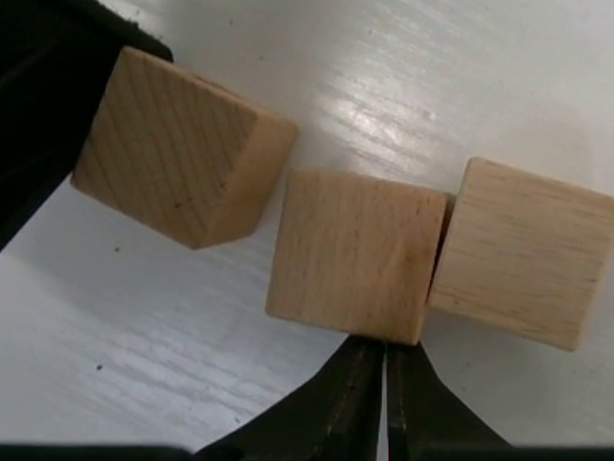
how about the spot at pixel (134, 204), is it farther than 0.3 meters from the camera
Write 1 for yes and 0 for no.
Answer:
0
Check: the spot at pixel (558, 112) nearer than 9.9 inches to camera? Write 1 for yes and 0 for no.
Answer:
1
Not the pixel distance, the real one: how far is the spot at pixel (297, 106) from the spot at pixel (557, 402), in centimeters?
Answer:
Approx. 9.1 centimeters.
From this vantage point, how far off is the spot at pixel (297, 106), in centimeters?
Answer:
Approx. 15.2 centimeters.
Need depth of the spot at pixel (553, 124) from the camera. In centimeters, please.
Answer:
Approx. 13.8 centimeters.
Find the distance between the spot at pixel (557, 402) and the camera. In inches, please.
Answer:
Approx. 5.6 inches.
